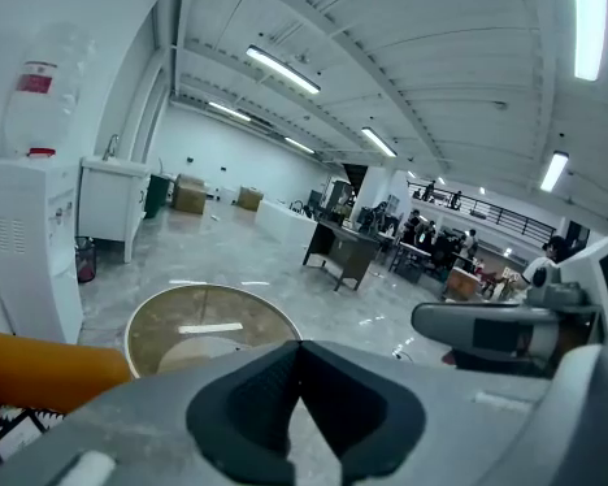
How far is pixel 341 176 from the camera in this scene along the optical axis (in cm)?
535.8

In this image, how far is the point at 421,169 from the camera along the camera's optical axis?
3750 millimetres

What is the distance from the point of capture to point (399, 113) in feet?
8.102

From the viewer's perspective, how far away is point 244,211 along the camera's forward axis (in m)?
4.755

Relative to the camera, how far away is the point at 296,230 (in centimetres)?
322.2

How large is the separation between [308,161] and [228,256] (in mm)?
4359

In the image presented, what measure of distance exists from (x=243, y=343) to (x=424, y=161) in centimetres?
454.7

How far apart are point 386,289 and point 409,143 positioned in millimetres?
2684

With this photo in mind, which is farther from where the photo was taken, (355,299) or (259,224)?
(259,224)

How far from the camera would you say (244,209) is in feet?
16.153

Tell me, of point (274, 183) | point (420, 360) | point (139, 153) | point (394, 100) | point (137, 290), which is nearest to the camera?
point (137, 290)

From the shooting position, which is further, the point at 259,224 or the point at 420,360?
the point at 259,224

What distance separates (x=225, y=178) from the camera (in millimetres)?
4881

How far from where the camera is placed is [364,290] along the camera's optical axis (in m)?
2.468

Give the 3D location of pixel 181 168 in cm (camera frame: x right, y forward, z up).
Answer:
(-313.6, 431.9, 193.7)

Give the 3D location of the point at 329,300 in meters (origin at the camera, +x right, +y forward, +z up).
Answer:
(0.256, 1.912, -0.578)

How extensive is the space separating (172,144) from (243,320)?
5.219 metres

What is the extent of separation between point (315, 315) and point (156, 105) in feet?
13.526

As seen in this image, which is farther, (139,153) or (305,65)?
(139,153)

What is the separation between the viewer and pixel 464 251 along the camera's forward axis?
4435 mm

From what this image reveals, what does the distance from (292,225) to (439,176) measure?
3.236 meters

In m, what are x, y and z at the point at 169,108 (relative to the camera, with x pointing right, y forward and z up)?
(-3.243, 3.612, 3.318)

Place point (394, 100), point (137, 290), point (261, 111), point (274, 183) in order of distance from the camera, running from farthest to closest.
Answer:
point (274, 183) > point (261, 111) > point (394, 100) > point (137, 290)
